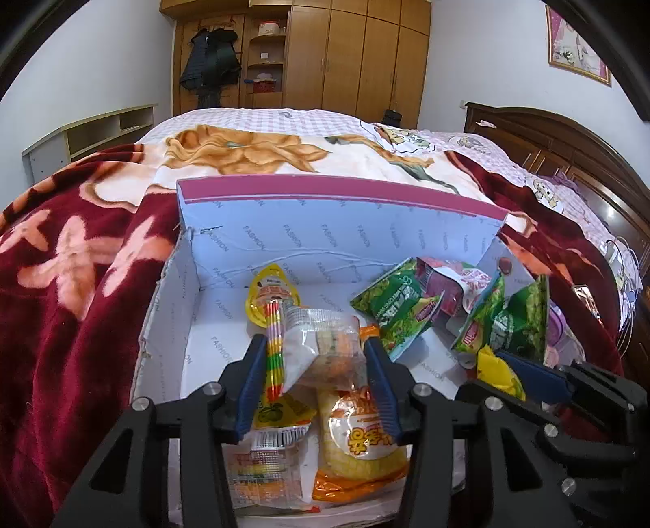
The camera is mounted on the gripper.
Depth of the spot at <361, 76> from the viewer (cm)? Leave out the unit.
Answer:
200.8
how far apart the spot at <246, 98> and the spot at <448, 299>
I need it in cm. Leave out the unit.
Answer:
321.4
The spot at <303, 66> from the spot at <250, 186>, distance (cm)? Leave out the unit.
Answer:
275.9
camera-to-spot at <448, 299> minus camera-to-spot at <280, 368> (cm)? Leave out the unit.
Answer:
6.1
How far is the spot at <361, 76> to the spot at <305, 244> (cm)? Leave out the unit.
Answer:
287.9
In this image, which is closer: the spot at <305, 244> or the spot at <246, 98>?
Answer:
spot at <305, 244>
